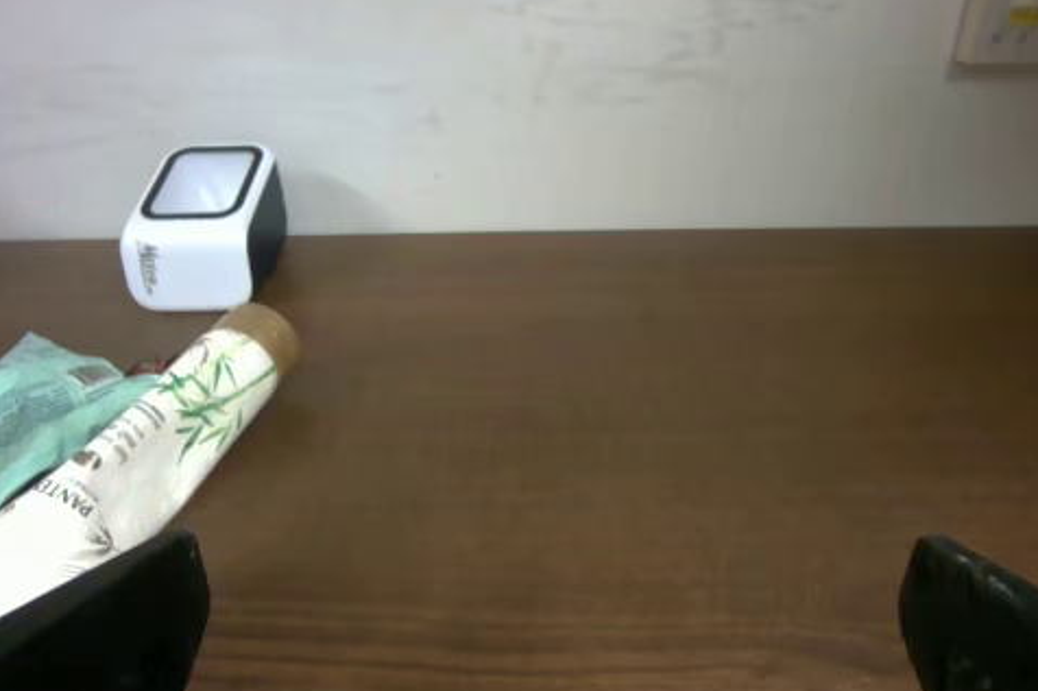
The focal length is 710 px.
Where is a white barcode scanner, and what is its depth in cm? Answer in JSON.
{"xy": [203, 229], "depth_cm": 49.2}
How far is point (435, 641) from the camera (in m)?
0.275
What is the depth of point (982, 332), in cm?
47.4
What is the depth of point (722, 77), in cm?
57.1
